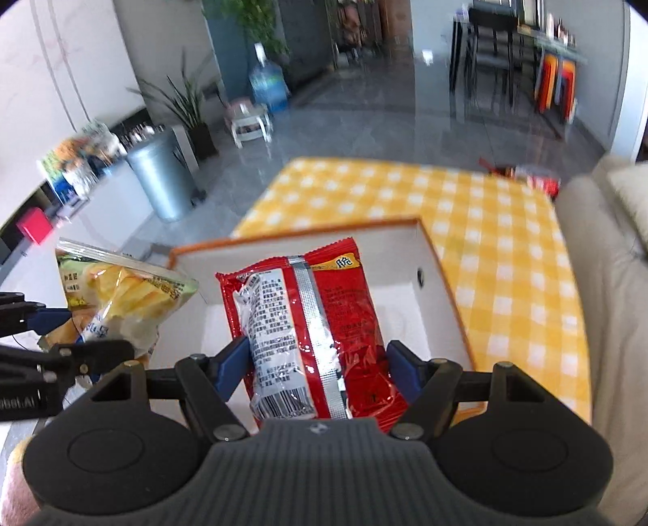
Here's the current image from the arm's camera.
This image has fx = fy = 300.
Q1. In this picture, how far from the camera is the spot at pixel x=325, y=401 (millimeters)? Return JSON.
A1. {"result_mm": 114}

Q2. What distance separates the spot at pixel x=224, y=30 from the spot at pixel x=319, y=488 (millimeters)? Return JSON.
A2. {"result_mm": 2586}

Q3. Need to know if the spot at pixel x=147, y=39 is further from the camera than the spot at pixel x=283, y=108. Return JSON.
A3. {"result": false}

Q4. Determine whether the spot at pixel x=224, y=30 is positioned at a distance of less than 3900 mm from the camera. Return JSON.
A4. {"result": true}

Q5. Compute the depth of the spot at pixel x=319, y=488 in camera coordinates. Measure in millimeters. Return JSON.
A5. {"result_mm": 40}

Q6. Nearer to camera: the spot at pixel x=301, y=50, or the spot at pixel x=79, y=148? Return JSON.
A6. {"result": "spot at pixel x=79, y=148"}

Q7. How far is the spot at pixel x=283, y=108 from the spot at pixel x=79, y=148 (millimeters)? Return JSON.
A7. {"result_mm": 1557}

